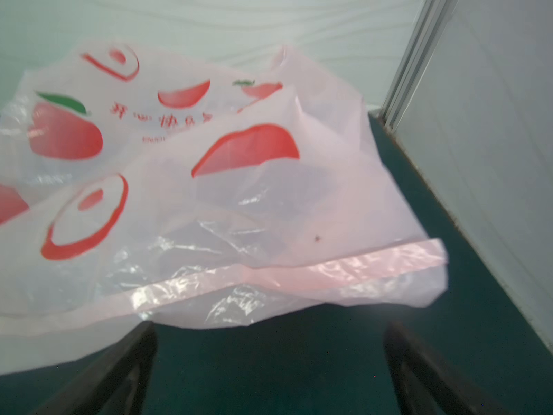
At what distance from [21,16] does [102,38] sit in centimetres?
9.7

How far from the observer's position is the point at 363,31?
38.0 centimetres

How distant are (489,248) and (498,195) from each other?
6.7 cm

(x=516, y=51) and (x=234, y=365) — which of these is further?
(x=516, y=51)

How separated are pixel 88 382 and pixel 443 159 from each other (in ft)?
1.530

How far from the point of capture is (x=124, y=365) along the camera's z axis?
71 mm

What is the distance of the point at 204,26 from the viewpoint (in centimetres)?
33.6

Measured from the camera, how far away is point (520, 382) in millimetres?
208

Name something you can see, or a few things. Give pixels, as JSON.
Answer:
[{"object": "plastic bag", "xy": [215, 179]}]

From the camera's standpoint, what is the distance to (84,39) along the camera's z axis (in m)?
0.326

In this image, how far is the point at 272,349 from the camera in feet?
0.650

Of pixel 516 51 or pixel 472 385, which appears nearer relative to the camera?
pixel 472 385

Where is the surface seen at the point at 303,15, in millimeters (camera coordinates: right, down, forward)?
(41, -275, 349)

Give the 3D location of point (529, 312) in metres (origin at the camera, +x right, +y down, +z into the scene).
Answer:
(0.279, 0.109, 0.272)

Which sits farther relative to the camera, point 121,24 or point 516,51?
point 121,24

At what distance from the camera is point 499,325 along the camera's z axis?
23.4 cm

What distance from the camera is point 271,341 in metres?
0.202

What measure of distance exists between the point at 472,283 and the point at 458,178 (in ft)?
0.556
